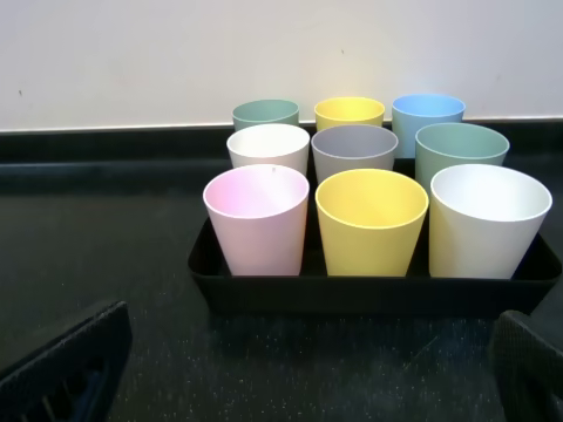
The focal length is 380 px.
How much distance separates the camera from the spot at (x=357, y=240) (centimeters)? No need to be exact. I'd say 24 cm.
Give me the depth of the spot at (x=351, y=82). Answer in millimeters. Around 460 mm.
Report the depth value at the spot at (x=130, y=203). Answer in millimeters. It's about 453 mm away.
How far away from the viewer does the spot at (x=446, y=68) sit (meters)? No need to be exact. 0.43 m, roughly.
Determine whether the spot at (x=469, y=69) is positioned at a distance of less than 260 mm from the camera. no
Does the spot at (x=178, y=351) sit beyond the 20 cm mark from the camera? yes
